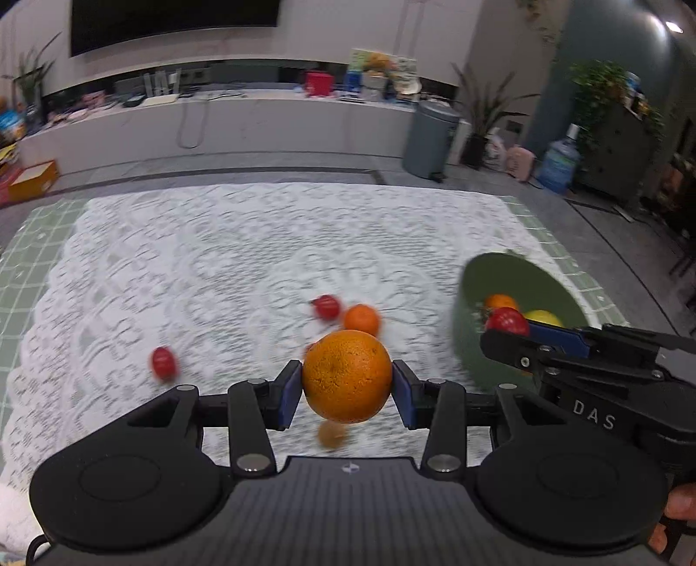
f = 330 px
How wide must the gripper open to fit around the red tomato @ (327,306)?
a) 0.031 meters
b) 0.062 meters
a) 0.031 meters

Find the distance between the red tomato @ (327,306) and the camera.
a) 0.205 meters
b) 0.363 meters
b) 0.363 meters

